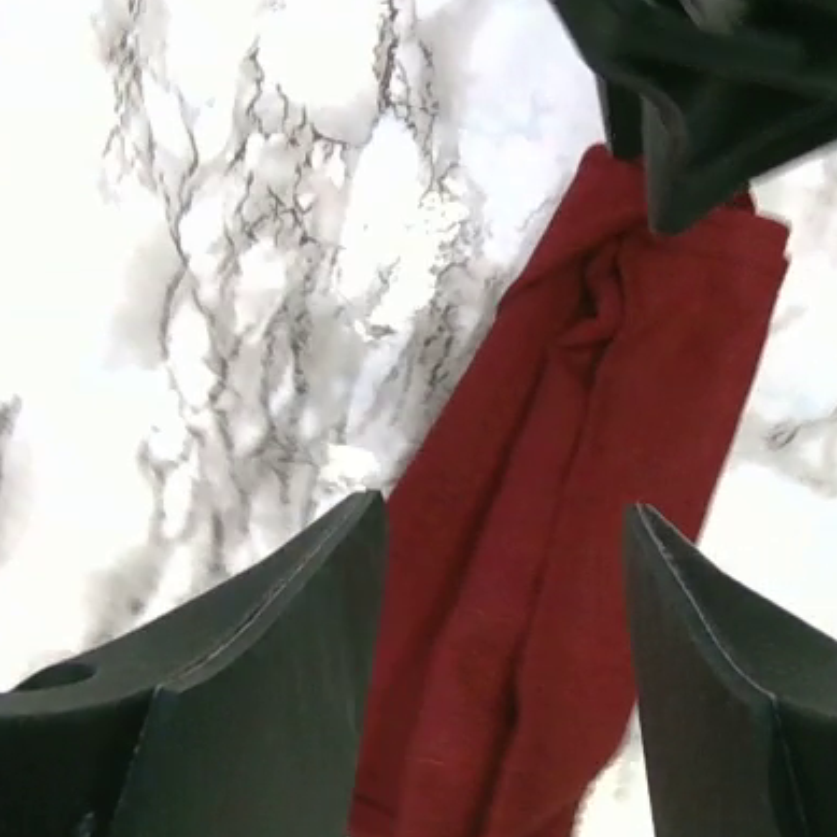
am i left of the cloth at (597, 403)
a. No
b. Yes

b.

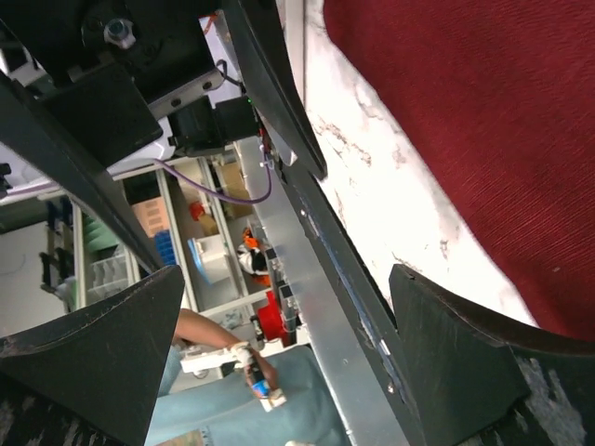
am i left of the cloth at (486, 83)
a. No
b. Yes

b.

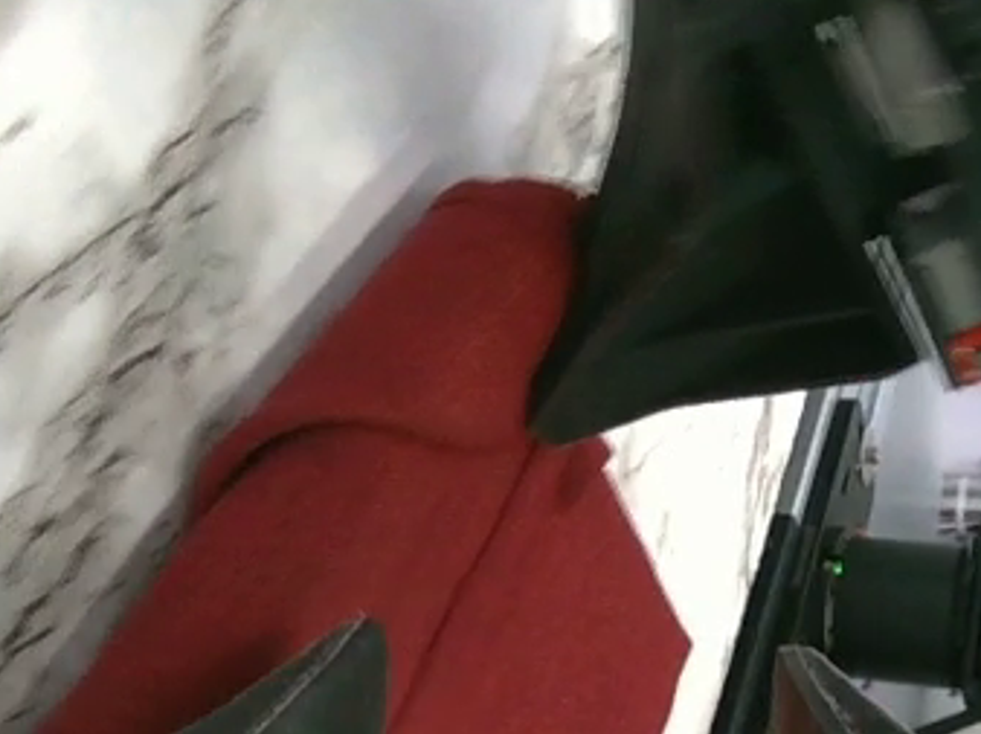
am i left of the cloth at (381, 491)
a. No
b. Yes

a.

